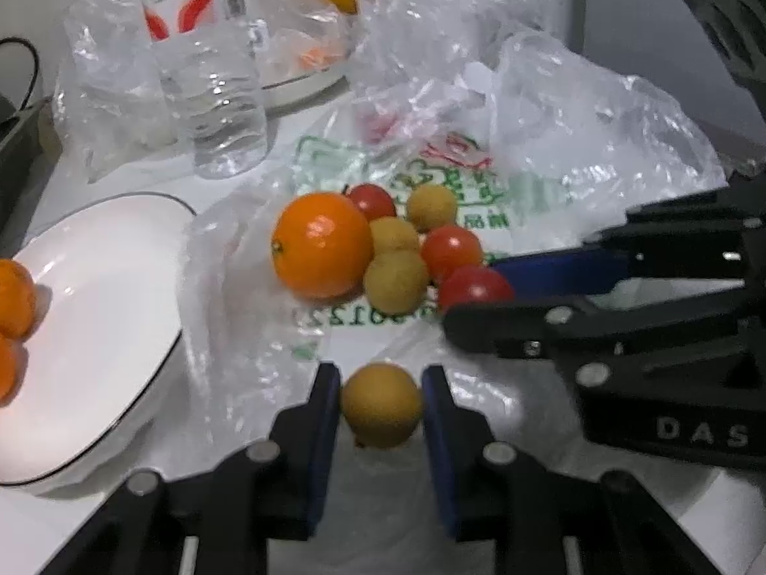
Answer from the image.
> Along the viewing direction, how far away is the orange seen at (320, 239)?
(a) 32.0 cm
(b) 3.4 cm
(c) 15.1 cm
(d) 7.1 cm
(c)
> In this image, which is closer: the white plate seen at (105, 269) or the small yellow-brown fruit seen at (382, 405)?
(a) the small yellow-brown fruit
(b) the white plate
(a)
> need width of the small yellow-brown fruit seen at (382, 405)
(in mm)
22 mm.
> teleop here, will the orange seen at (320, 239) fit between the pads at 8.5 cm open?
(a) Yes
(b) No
(a)
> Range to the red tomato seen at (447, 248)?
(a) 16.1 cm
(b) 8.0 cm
(a)
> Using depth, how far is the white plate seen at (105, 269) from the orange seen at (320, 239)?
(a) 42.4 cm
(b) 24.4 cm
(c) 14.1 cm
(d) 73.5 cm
(c)
